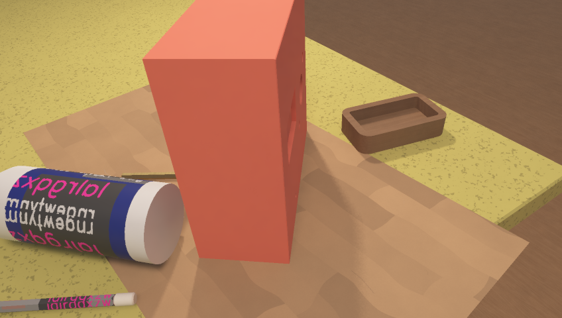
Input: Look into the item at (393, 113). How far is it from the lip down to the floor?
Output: 0.015 m
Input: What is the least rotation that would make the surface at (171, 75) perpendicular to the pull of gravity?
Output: 90 deg
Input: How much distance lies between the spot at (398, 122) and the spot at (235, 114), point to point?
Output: 0.263 m
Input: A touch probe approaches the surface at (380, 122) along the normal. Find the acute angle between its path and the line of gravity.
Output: 0 deg
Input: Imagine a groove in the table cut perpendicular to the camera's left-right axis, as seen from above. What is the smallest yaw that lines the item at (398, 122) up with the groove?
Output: 74 deg
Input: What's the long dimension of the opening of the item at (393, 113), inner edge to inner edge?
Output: 0.086 m
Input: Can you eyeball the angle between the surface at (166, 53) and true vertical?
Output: 90 deg
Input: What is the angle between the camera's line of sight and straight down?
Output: 52 deg
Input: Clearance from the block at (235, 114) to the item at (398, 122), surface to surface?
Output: 0.039 m
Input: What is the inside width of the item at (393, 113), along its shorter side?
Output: 0.042 m
